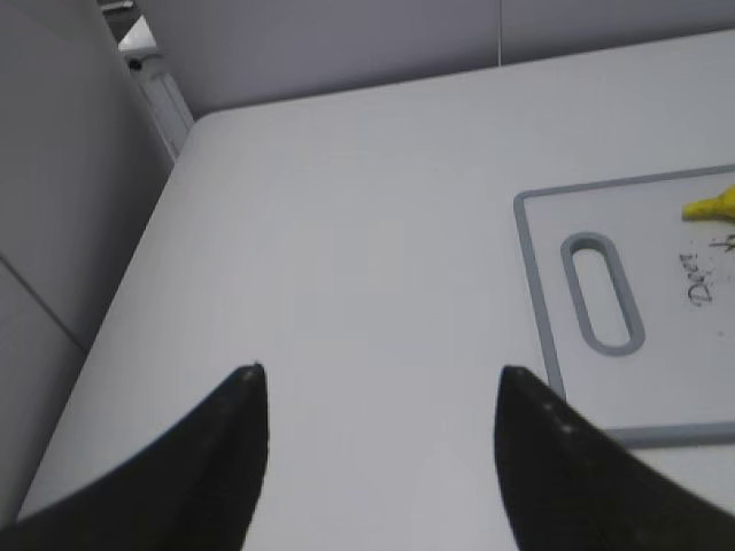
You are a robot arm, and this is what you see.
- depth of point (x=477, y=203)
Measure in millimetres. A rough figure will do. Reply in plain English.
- Judging by eye, point (x=477, y=203) is 512 millimetres from the camera.
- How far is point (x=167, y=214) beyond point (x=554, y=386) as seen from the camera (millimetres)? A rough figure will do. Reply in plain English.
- With point (x=554, y=386) set to zero depth, point (x=167, y=214) sits at 227 millimetres.
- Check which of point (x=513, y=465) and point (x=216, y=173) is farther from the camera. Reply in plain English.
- Between point (x=216, y=173) and point (x=513, y=465), the one that lies farther from the camera is point (x=216, y=173).
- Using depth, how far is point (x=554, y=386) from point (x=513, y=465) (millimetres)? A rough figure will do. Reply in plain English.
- Measured point to point, point (x=554, y=386) and point (x=513, y=465) are 294 millimetres apart.
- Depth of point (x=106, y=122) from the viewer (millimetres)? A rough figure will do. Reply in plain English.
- From the lens, point (x=106, y=122) is about 621 millimetres away.
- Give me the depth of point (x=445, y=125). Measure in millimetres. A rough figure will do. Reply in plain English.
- The depth of point (x=445, y=125) is 603 millimetres.
